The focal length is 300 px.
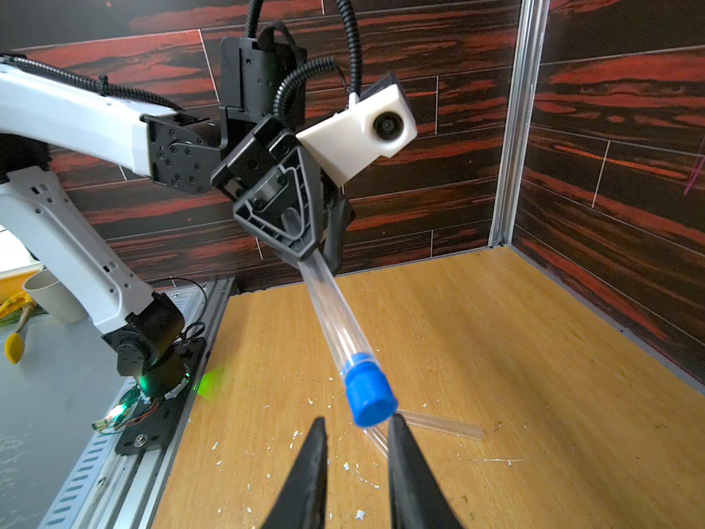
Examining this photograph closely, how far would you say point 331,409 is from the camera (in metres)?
0.43

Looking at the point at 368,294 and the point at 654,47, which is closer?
the point at 654,47

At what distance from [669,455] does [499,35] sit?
0.71 meters

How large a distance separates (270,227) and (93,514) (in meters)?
0.43

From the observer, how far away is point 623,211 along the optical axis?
48.2cm

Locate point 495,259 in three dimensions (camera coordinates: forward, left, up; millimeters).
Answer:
(726, -351, 12)

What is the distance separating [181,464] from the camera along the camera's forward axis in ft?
1.28

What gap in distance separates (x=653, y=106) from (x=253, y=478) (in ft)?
2.34

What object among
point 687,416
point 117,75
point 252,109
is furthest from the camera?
point 117,75

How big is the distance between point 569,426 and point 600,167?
401 mm

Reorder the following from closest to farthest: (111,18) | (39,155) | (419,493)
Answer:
(419,493)
(39,155)
(111,18)

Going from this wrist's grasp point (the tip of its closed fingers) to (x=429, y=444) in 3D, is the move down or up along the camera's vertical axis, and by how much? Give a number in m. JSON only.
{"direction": "down", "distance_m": 0.163}

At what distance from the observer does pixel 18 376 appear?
56.3 cm

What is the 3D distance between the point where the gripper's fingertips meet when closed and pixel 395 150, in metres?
0.18

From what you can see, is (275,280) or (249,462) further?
(275,280)

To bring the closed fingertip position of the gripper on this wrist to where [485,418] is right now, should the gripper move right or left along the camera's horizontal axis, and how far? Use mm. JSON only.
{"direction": "right", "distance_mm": 178}

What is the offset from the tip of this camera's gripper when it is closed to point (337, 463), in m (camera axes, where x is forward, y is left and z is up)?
(0.276, 0.019, -0.181)

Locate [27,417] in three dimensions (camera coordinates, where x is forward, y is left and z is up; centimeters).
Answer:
(48.4, 53.3, -23.3)

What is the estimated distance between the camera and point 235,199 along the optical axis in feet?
0.73

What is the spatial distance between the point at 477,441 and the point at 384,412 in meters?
0.35

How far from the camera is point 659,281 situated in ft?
1.46

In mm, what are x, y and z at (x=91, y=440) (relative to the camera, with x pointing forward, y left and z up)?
(436, 385, -242)

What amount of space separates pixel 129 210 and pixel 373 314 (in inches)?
23.79

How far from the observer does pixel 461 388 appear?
1.443 ft

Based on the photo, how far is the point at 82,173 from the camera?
0.63 meters

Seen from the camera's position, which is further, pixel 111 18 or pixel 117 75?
pixel 117 75

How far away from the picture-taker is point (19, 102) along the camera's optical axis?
27.1 centimetres
